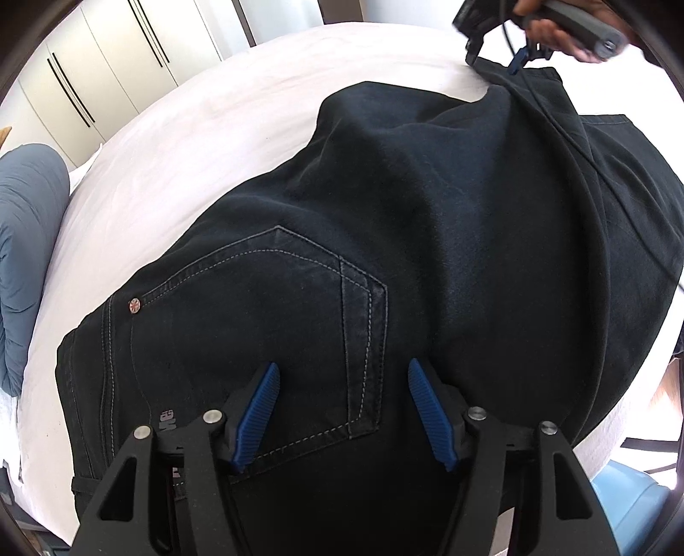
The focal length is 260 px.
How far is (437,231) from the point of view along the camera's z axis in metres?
0.12

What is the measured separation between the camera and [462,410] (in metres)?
0.07

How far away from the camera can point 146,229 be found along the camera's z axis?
221 mm

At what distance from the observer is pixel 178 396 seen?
0.12m

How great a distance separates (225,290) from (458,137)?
16.9 centimetres

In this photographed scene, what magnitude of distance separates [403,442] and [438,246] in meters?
0.09

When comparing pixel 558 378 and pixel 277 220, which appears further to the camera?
pixel 277 220

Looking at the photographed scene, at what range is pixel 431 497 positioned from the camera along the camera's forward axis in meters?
0.09

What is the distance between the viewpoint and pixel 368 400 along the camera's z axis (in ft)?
0.37

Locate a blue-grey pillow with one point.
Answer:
(21, 239)

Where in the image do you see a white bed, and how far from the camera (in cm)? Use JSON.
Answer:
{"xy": [205, 128], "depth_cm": 30.5}

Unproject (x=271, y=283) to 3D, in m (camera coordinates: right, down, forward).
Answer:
(-0.035, -0.005, 0.130)

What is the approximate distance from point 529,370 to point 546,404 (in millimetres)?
21

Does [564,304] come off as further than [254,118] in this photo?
No

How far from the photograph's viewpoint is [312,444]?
110mm

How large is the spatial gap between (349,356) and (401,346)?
0.03 m

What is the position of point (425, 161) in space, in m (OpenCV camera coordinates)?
(0.047, -0.074, 0.129)

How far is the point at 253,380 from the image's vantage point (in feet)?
0.32

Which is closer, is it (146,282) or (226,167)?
(146,282)
